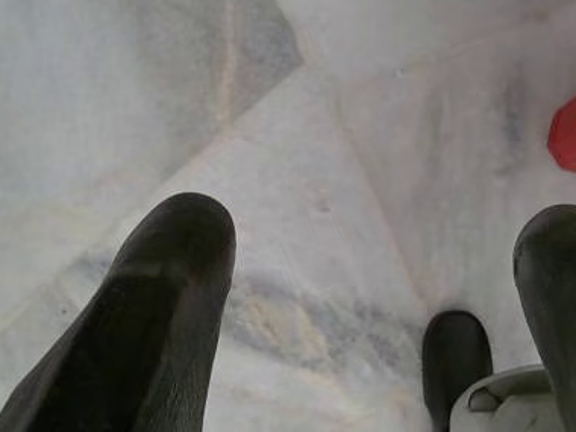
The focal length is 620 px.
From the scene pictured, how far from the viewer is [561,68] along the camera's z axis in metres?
0.657

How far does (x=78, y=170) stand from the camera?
722 mm

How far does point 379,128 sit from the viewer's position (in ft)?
2.218

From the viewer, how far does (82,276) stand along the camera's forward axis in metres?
0.714

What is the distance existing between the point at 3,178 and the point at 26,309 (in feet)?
0.503

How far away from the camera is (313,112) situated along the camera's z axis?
0.687 meters

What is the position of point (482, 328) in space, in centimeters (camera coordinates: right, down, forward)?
(20.6, 11.8, 64.0)

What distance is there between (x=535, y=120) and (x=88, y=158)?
0.502 m

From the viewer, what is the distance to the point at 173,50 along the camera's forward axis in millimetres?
714

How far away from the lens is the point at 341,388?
0.661 meters

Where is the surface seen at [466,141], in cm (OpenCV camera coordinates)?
(19.5, -8.2, 66.4)

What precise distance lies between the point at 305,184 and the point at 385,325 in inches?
6.94

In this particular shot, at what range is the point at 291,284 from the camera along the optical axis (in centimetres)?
67.6

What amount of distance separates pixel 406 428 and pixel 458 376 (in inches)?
3.45

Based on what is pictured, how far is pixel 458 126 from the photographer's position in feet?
2.185

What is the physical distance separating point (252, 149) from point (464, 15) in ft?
0.918

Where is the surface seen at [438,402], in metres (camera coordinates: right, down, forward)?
(0.154, 0.190, 0.621)

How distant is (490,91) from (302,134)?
0.697 feet
